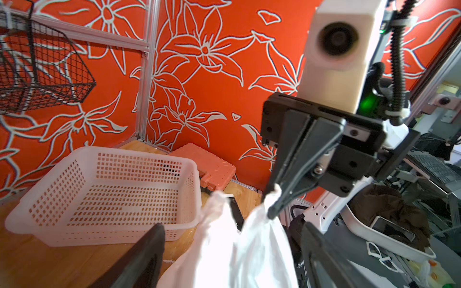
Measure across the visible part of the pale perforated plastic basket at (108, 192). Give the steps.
Actual size ≈ 26.2 cm
Edge pixels: (100, 147), (104, 243)
Apparent size = sqrt((104 - 100)^2 + (243 - 147)^2) = 96 px
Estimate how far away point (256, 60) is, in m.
0.63
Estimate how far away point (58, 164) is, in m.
0.40
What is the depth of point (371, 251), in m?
0.65
